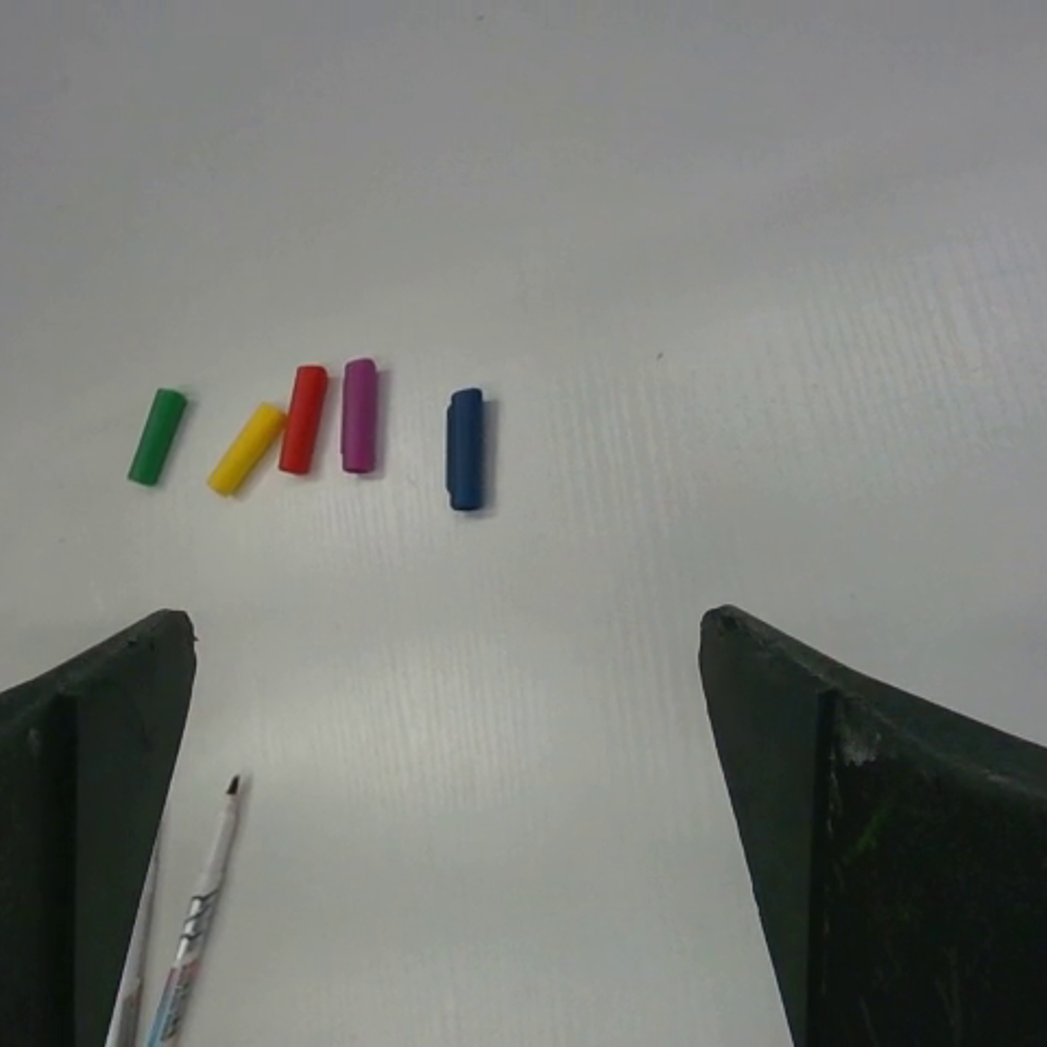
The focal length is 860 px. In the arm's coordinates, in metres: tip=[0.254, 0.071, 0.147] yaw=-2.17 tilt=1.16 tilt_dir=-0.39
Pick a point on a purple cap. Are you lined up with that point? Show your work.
Purple cap: at (360, 371)
Where the gripper would land if it went straight down: (635, 670)
Gap right in the image ≈ -0.093 m
Gap up in the image ≈ 0.112 m
Image right, in the arm's axes = (cos(yaw), sin(yaw)) = (cos(-2.17), sin(-2.17)) = (-0.564, -0.826)
Image up, in the arm's axes = (-sin(yaw), cos(yaw)) = (0.826, -0.564)
Move = gap right × image right + gap up × image up = -0.093 × (-0.564, -0.826) + 0.112 × (0.826, -0.564) = (0.145, 0.014) m
Target = tip + move = (0.254, 0.071) + (0.145, 0.014) = (0.399, 0.085) m
Distance to move = √(0.145² + 0.014²) = 0.146 m
Lined up (within 0.02 m)? 0.146 ≥ 0.02, so no
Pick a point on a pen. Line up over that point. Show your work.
Pen: at (206, 893)
Where the gripper would land if it went straight down: (635, 670)
Gap right in the image ≈ -0.161 m
Gap up in the image ≈ -0.076 m
Image right, in the arm's axes = (cos(yaw), sin(yaw)) = (cos(-2.17), sin(-2.17)) = (-0.564, -0.826)
Image up, in the arm's axes = (-sin(yaw), cos(yaw)) = (0.826, -0.564)
Move = gap right × image right + gap up × image up = -0.161 × (-0.564, -0.826) + (-0.076) × (0.826, -0.564) = (0.028, 0.176) m
Target = tip + move = (0.254, 0.071) + (0.028, 0.176) = (0.282, 0.247) m
Distance to move = √(0.028² + 0.176²) = 0.178 m
Lined up already (within 0.02 m)? 0.178 ≥ 0.02, so no
